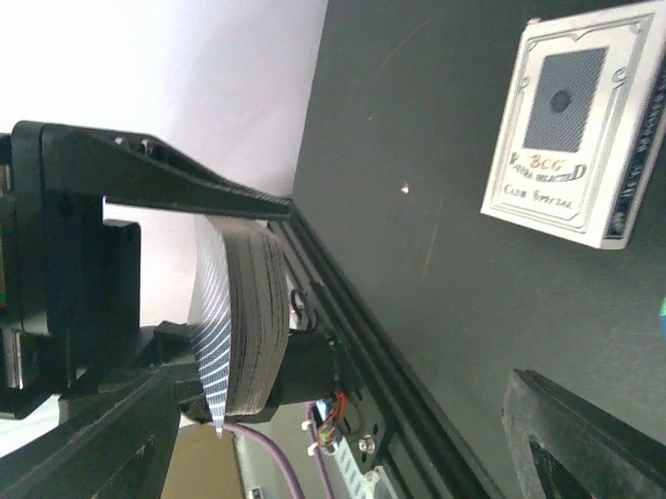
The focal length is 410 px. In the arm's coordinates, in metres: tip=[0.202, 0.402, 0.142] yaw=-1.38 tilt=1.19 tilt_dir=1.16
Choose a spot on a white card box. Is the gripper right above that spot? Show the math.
White card box: at (584, 120)
Going straight down, the gripper lands at: (665, 352)
Offset right in the picture ~ -0.012 m
Offset up in the picture ~ 0.092 m
Picture right, in the arm's axes = (cos(yaw), sin(yaw)) = (cos(-1.38), sin(-1.38)) = (0.190, -0.982)
Picture up, in the arm's axes = (-sin(yaw), cos(yaw)) = (0.982, 0.190)
Move = offset right * picture right + offset up * picture up = -0.012 * (0.190, -0.982) + 0.092 * (0.982, 0.190) = (0.088, 0.029) m
New position = tip + move = (0.202, 0.402) + (0.088, 0.029) = (0.290, 0.431) m
Length of the move = sqrt(0.088**2 + 0.029**2) = 0.093 m
Lined up (within 0.02 m)? 0.093 >= 0.02, so no
